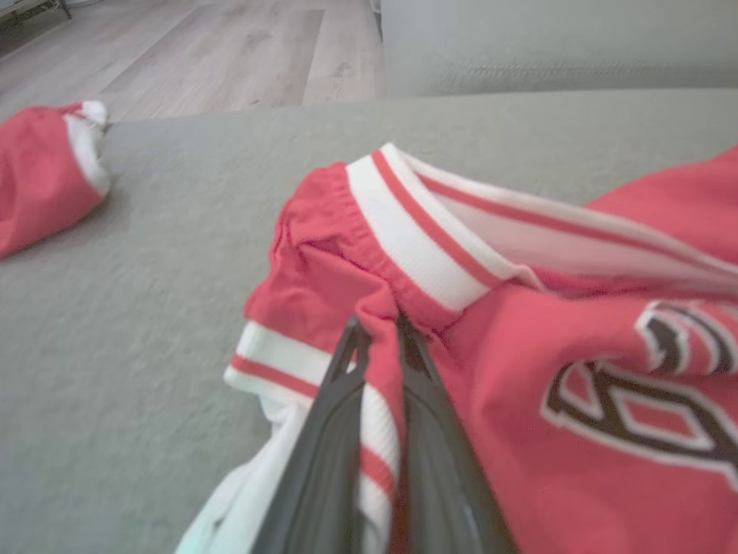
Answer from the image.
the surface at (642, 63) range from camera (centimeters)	40.0
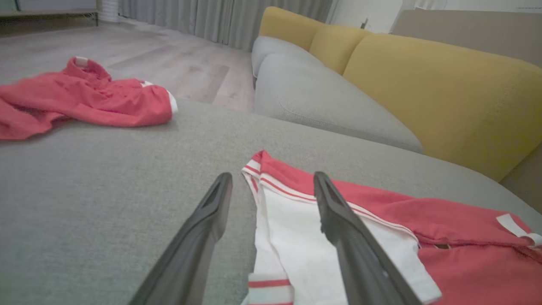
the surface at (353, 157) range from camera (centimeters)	35.2
